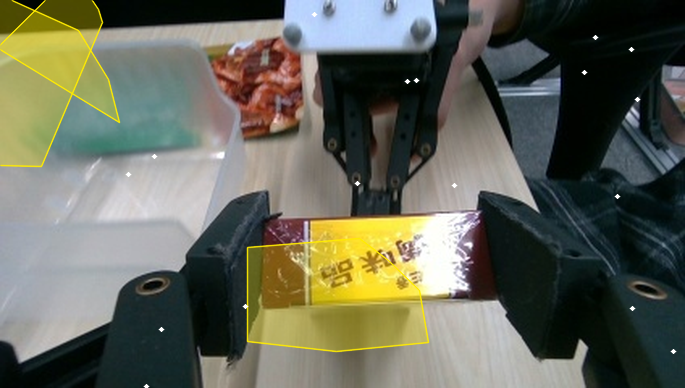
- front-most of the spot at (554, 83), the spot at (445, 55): spot at (445, 55)
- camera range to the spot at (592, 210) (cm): 26.9
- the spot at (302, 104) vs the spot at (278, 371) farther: spot at (302, 104)
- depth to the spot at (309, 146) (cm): 28.3
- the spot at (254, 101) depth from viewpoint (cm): 31.7
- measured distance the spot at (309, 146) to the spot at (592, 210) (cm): 22.6
